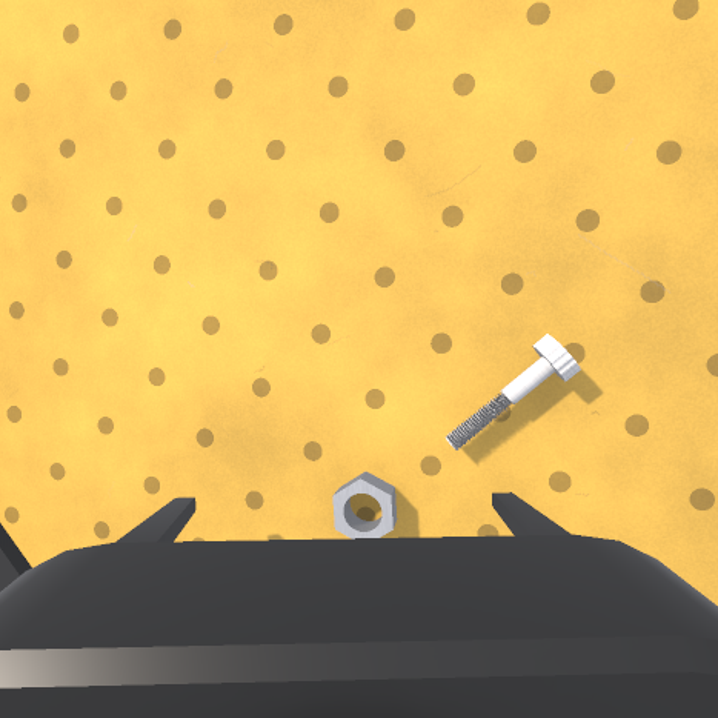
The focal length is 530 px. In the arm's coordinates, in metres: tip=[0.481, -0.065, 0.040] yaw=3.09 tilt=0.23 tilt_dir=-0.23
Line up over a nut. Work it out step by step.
Nut: at (359, 525)
Where the gripper would land: (347, 497)
Offset right in the image ≈ 0.003 m
Offset up in the image ≈ -0.011 m
Image right, in the arm's axes = (cos(yaw), sin(yaw)) = (cos(3.09), sin(3.09)) = (-0.999, 0.052)
Image up, in the arm's axes = (-sin(yaw), cos(yaw)) = (-0.052, -0.999)
Move = offset right · image right + offset up · image up = 0.003 · (-0.999, 0.052) + (-0.011) · (-0.052, -0.999) = (-0.002, 0.011) m
Target = tip + move = (0.481, -0.065) + (-0.002, 0.011) = (0.479, -0.054) m
Distance to move = √((-0.002)² + 0.011²) = 0.011 m
Lined up before moving (within 0.02 m)? 0.011 < 0.02, so yes
